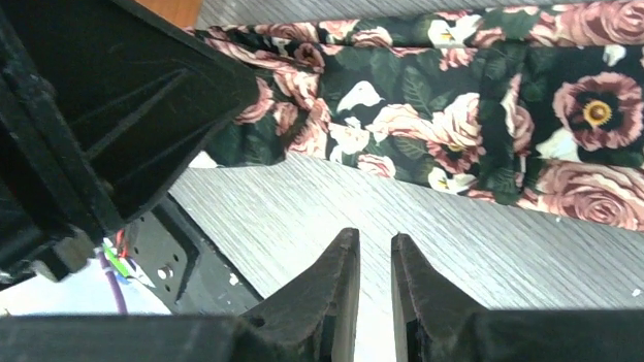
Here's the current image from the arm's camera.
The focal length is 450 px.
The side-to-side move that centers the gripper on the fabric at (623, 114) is 7 cm to the right.
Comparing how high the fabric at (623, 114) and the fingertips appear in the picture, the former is higher.
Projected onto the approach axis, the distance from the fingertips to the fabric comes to 1 cm.
